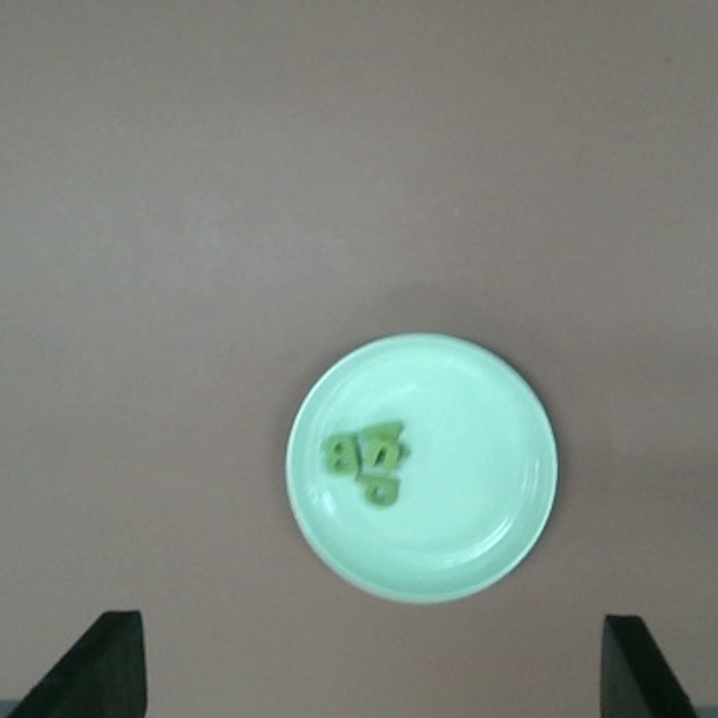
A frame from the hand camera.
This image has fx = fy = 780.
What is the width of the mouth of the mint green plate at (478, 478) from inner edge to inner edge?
7.4 inches.
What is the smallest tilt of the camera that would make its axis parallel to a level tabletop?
80°.
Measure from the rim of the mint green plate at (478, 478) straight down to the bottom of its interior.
0.8 inches.
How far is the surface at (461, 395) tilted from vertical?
86°.
